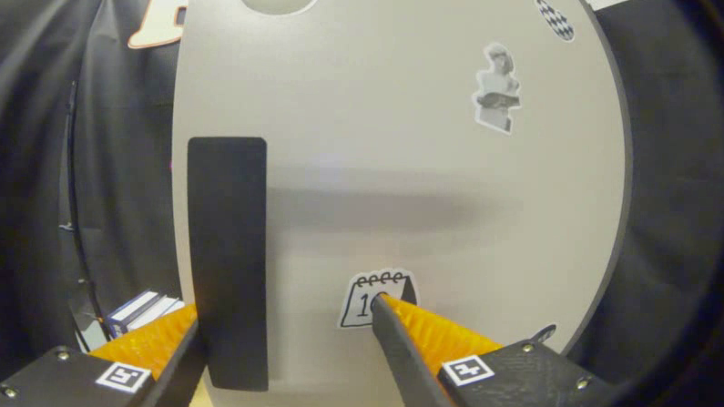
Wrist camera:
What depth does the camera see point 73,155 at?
48.9 centimetres

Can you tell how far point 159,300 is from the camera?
46.1 centimetres

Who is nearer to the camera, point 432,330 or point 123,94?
point 432,330

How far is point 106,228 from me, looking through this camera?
55.3 centimetres

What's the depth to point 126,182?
55.8 centimetres

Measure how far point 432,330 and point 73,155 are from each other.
86.9 centimetres

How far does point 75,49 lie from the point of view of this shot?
40.1 centimetres

